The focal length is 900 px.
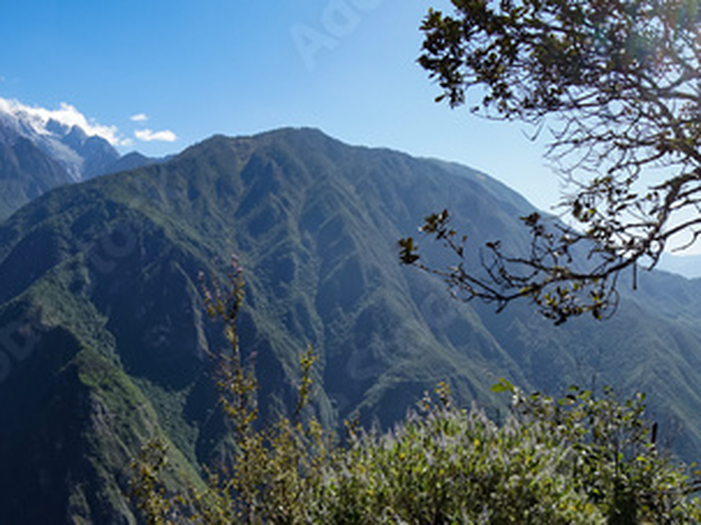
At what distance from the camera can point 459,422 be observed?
469 inches

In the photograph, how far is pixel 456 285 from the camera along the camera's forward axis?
10.9 meters

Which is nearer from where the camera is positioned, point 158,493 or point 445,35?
point 445,35

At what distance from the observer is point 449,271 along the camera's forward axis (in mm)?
9532

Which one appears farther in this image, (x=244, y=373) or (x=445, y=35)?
(x=244, y=373)

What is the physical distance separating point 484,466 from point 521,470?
0.43m

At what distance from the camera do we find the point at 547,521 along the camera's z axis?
10.8m

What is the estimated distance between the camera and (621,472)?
38.7ft

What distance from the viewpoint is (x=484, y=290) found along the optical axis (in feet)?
31.8

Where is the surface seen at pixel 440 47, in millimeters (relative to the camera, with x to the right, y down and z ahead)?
(920, -2428, 10576)

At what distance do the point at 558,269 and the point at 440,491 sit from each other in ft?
9.92

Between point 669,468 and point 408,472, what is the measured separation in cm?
378

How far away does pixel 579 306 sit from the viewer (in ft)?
33.6

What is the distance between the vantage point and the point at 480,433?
452 inches

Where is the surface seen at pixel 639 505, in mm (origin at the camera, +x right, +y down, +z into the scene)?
(3376, 2974, 11846)

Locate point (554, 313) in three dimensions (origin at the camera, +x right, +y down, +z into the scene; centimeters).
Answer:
(220, 59, 1090)

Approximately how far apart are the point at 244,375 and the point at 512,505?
12.1 ft

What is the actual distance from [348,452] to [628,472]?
3390 millimetres

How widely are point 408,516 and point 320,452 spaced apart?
1.69 meters

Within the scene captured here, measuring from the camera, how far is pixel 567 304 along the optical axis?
36.1 ft
